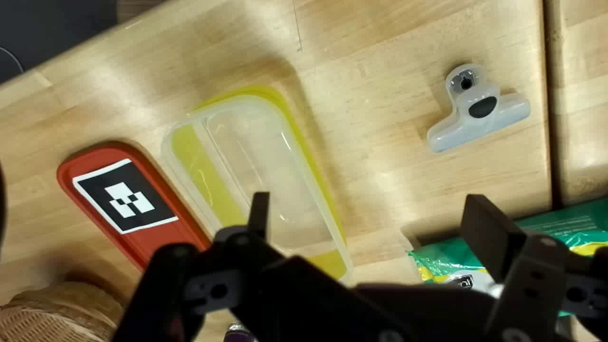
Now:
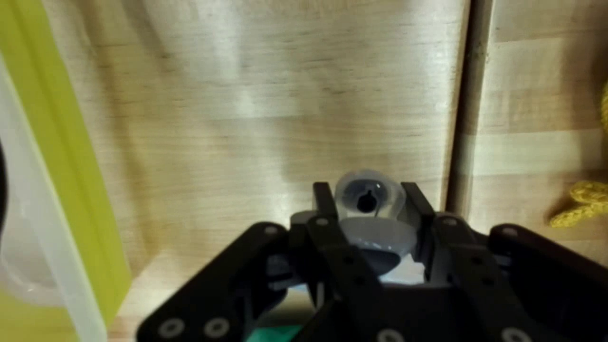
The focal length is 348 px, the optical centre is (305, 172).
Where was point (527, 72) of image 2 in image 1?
[594, 39]
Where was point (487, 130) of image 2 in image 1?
[571, 82]
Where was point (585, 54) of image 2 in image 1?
out of view
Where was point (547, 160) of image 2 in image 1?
out of view
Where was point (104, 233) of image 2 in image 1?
[333, 209]
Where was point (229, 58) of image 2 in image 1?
[387, 90]
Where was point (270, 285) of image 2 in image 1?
on the gripper
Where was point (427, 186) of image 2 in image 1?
[533, 129]
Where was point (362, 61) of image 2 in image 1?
[474, 67]
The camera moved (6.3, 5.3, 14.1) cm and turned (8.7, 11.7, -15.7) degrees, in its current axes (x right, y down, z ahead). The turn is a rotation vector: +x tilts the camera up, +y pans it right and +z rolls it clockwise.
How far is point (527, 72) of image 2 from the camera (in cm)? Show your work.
Same point in image 1: (594, 39)
Lens distortion: small
Corrected for the turn = (594, 39) rotated by (-8.7, -11.7, 15.7) degrees = (499, 170)
Parallax in y = 170 − 72 = 98 px
Pixels from centre = 170 − 172 = -2 px
Depth = (focal length × move down − pixels from centre × move ahead) ÷ parallax = (348 × 5.3 − (-2) × 14.1) ÷ 98 = (1844.4 − (-28.2)) ÷ 98 = 1872.6 ÷ 98 = 19.1 cm
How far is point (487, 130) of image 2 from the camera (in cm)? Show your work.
Same point in image 1: (571, 82)
Lens distortion: small
Corrected for the turn = (571, 82) rotated by (-8.7, -11.7, 15.7) degrees = (476, 200)
Parallax in y = 200 − 130 = 70 px
Pixels from centre = 200 − 172 = 28 px
Depth = (focal length × move down − pixels from centre × move ahead) ÷ parallax = (348 × 5.3 − 28 × 14.1) ÷ 70 = (1844.4 − 394.8) ÷ 70 = 1449.6 ÷ 70 = 20.7 cm
